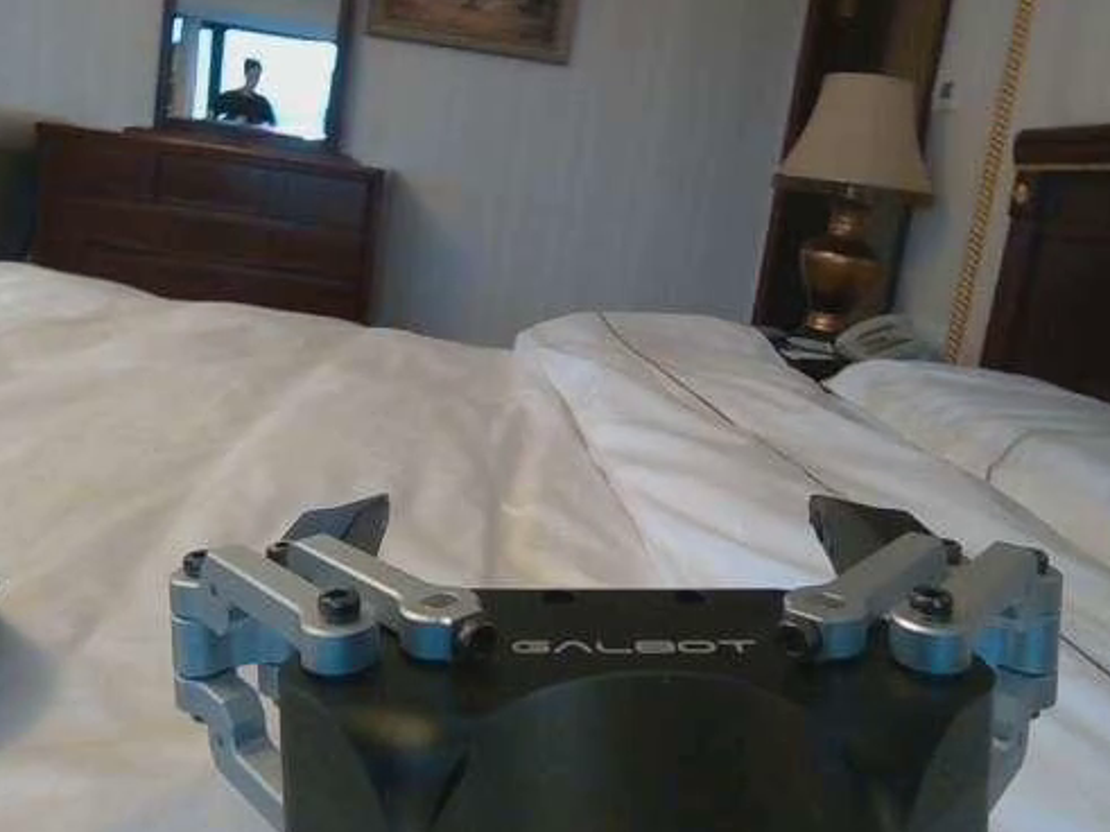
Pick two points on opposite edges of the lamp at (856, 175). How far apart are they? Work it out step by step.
Physical size ~ 59.6 cm
Endpoints: (804, 281), (905, 79)
Apparent size = sqrt((905 - 804)**2 + (281 - 79)**2) = 226 px
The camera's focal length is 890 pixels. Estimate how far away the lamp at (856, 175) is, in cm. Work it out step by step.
Depth = focal length * physical size / apparent size = 890 * 59.6 / 226 = 234.7 cm
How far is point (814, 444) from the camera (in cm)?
91.9
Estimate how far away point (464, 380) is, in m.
1.340
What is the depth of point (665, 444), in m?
0.897
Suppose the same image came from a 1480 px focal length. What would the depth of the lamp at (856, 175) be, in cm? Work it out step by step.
Depth = focal length * physical size / apparent size = 1480 * 59.6 / 226 = 390.3 cm
